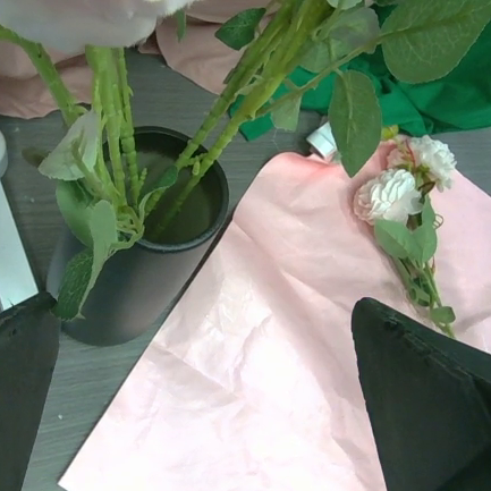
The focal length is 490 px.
From the camera's view, is the claim 'the flower at pixel 387,200 is not left of the black vase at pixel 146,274' mistaken?
Answer:
no
If the robot must leave behind whichever item appears nearer the top of the photo, which of the flower at pixel 387,200 or the black vase does it take?
Answer:
the black vase
If the robot visits the flower at pixel 387,200 first and then the black vase, which way does it travel between them, left or right?
Answer:
left
If an editor dragged the two together until they overlapped, respecting occlusion by depth, which of the flower at pixel 387,200 or the black vase would get covered?
Answer:
the flower
